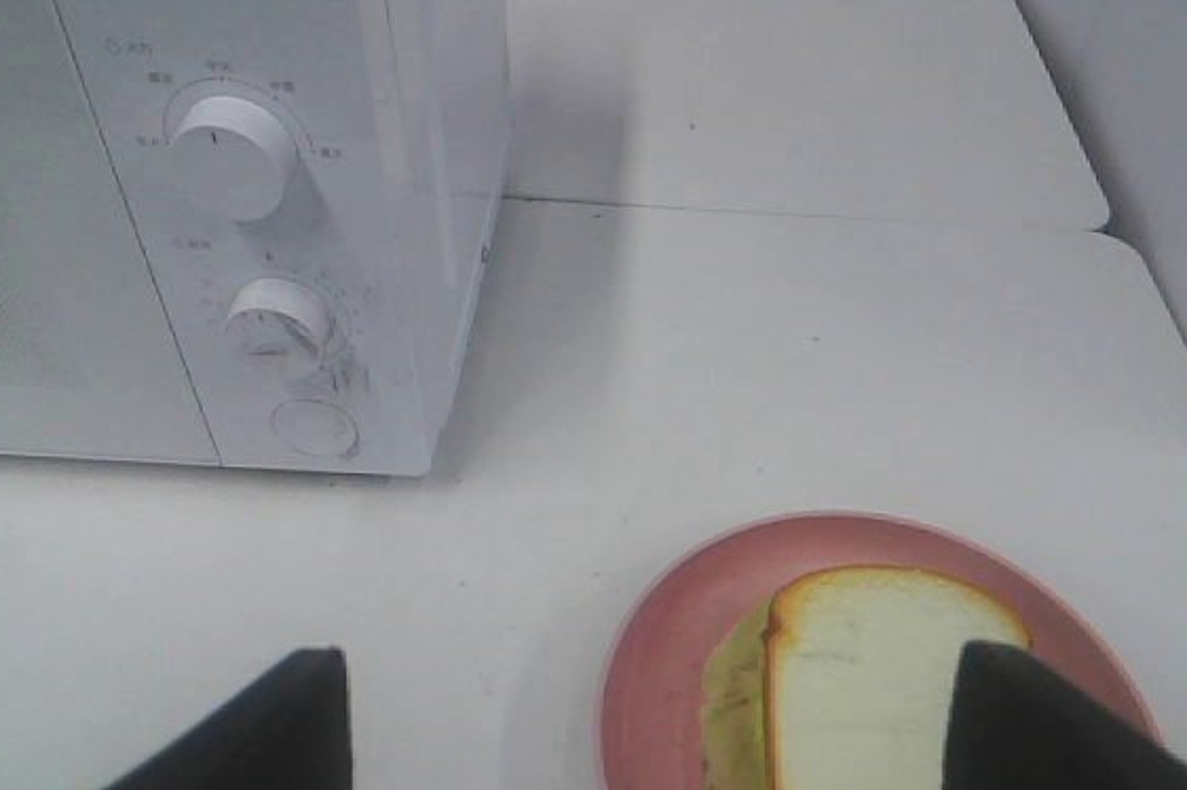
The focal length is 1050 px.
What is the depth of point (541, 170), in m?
0.676
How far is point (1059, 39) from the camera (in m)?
0.796
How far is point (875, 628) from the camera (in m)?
0.392
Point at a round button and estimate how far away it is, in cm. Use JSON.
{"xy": [235, 155], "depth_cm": 33.8}
